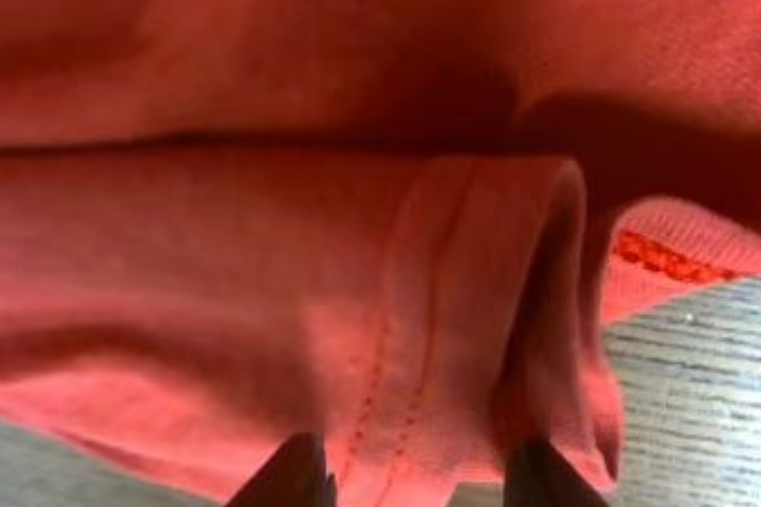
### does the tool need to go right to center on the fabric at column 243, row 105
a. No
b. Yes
a. No

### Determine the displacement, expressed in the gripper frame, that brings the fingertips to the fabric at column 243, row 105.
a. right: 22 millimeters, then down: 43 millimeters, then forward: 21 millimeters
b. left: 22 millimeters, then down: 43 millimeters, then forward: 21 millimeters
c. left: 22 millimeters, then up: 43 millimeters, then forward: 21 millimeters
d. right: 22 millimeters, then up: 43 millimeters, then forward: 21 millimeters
c. left: 22 millimeters, then up: 43 millimeters, then forward: 21 millimeters

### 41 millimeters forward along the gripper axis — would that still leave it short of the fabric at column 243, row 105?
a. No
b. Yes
a. No

